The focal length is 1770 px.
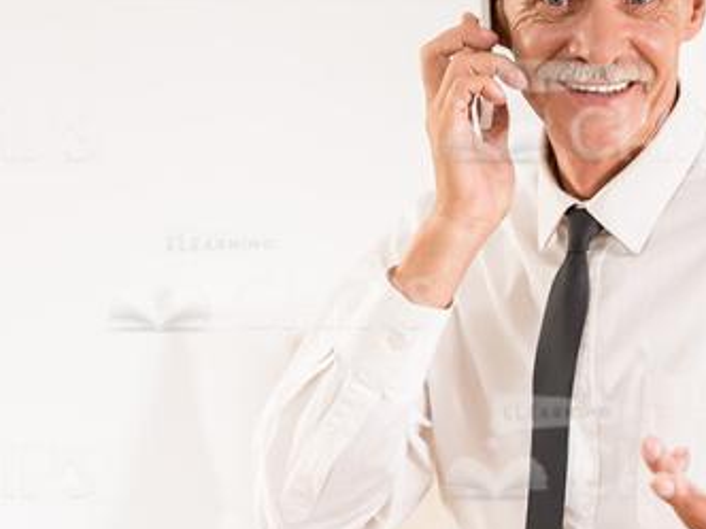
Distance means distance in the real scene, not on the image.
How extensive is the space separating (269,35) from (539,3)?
3.90 ft

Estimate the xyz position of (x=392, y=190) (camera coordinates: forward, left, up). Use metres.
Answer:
(3.23, -0.07, 0.14)

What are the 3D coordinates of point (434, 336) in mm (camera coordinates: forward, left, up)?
(1935, -89, -79)

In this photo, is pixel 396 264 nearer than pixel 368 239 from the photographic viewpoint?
Yes

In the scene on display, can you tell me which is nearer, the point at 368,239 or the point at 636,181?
the point at 636,181

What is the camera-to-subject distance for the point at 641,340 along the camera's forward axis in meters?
2.03

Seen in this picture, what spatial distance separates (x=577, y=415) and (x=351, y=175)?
4.22ft

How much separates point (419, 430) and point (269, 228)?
120 centimetres

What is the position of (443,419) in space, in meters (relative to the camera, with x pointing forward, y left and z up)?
(2.07, -0.11, -0.18)

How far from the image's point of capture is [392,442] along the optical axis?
1974 mm

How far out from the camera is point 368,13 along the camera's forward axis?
321 centimetres

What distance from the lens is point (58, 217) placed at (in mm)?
3184

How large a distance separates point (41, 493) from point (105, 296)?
380 mm

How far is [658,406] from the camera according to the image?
1.94 meters

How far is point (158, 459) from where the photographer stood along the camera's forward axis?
325cm

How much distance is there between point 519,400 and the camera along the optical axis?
2092 mm

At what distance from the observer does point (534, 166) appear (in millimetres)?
2256

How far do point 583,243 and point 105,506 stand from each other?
1.48m

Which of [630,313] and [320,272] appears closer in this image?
[630,313]

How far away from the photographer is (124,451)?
127 inches

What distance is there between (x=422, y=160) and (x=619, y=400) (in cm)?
127
